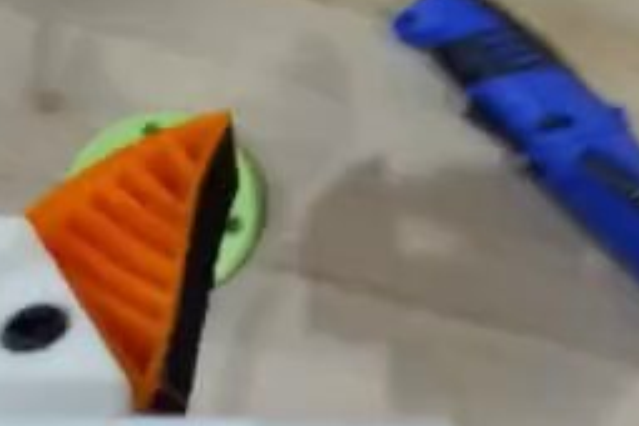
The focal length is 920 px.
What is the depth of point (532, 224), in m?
0.461
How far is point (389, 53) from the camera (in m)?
0.468
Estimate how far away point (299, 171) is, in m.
0.454
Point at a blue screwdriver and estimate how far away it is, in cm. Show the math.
Location: (552, 136)
Opposite edges: (531, 175), (604, 100)
Apparent span = √((604 - 531)² + (175 - 100)²) = 105 px
Physical span ≈ 5.0 cm
Depth = focal length × physical span / apparent span = 920 × 5.0 / 105 = 43.8 cm
